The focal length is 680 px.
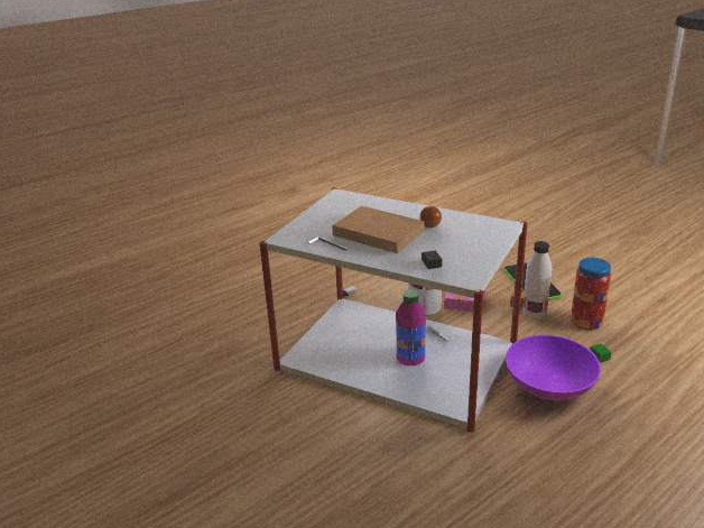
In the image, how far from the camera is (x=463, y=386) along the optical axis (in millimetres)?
1258

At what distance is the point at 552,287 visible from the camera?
5.073 feet

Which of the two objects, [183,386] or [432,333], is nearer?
[183,386]

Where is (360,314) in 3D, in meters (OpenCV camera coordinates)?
(0.019, 0.108, 1.475)

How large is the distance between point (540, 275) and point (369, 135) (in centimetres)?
126.3

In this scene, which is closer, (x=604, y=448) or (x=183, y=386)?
(x=604, y=448)

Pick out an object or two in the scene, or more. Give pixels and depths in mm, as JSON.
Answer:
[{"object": "ball", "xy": [431, 216], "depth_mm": 1207}, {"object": "bowl", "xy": [553, 367], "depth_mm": 1307}, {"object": "block", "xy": [432, 259], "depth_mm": 1100}, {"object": "bottle", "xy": [410, 330], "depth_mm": 1274}]

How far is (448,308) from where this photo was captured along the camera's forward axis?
1501 millimetres

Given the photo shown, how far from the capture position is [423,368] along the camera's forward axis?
4.292 feet

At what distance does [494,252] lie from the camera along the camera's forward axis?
3.754 ft

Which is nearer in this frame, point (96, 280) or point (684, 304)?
point (684, 304)

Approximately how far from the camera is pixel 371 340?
4.569 feet

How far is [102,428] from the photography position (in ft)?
4.01

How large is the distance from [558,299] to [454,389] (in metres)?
0.41

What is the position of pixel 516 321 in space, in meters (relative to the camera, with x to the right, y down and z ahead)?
(0.322, 0.112, 1.336)

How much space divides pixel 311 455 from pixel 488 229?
49.6 cm

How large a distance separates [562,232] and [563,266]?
180 millimetres

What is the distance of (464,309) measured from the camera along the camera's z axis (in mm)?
1492
